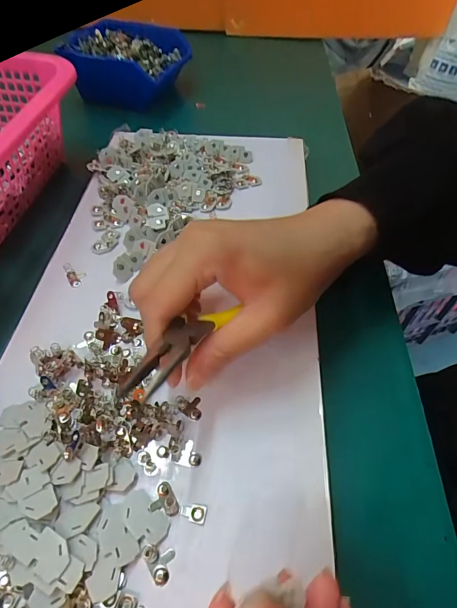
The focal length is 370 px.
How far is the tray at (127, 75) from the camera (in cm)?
48.8
